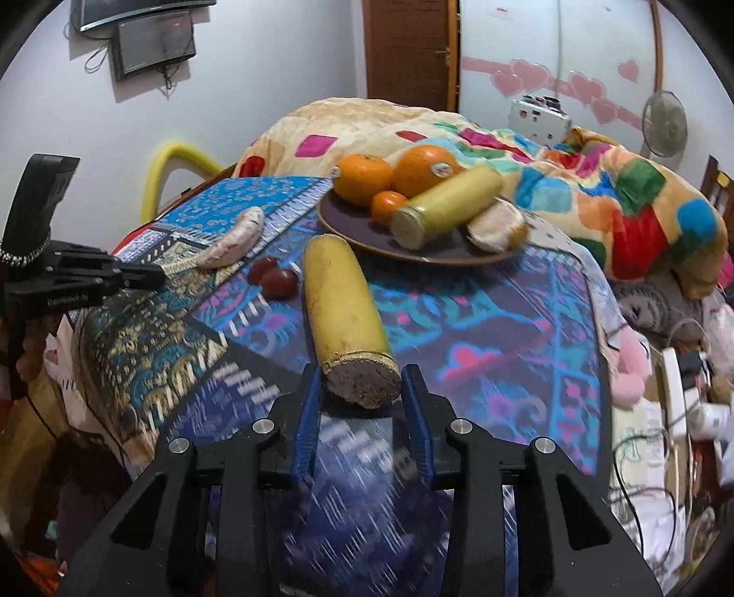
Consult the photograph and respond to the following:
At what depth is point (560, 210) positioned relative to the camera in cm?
39.7

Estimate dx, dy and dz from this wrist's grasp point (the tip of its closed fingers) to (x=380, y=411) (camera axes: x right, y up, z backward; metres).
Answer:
(0.010, -0.015, -0.001)

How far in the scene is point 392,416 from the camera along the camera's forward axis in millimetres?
128

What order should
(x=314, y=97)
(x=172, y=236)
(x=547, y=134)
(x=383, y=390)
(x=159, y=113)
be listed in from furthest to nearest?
(x=314, y=97), (x=547, y=134), (x=159, y=113), (x=172, y=236), (x=383, y=390)

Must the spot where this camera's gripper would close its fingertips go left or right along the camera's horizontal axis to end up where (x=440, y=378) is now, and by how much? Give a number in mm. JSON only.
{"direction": "right", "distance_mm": 42}

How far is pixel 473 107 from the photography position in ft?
4.90

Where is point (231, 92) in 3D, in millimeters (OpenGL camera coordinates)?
(-697, 1162, -1121)

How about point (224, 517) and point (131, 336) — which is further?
point (131, 336)

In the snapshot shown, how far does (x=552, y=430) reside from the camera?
0.11 m

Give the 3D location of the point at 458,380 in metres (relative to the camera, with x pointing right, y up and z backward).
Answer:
(0.053, -0.040, -0.141)

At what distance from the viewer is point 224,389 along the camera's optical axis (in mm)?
137

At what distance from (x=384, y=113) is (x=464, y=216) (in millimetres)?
780

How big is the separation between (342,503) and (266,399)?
0.06m

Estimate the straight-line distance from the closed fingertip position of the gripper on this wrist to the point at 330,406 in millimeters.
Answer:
20

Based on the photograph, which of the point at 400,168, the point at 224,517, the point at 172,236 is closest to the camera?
the point at 224,517

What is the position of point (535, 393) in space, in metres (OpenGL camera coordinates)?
(0.097, -0.048, -0.128)

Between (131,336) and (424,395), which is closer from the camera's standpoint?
(424,395)

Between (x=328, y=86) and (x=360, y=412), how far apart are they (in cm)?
254.7

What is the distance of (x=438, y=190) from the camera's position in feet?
0.66

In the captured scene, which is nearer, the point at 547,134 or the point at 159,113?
the point at 159,113

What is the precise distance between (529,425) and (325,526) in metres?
0.11

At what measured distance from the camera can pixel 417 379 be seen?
102 mm

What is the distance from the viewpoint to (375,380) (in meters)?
0.12

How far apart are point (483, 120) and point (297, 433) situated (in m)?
2.15

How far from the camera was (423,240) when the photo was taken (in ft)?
0.64

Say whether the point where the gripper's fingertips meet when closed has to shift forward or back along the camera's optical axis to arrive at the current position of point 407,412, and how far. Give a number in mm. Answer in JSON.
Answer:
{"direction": "back", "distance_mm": 32}

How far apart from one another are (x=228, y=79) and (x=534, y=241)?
1.67 meters
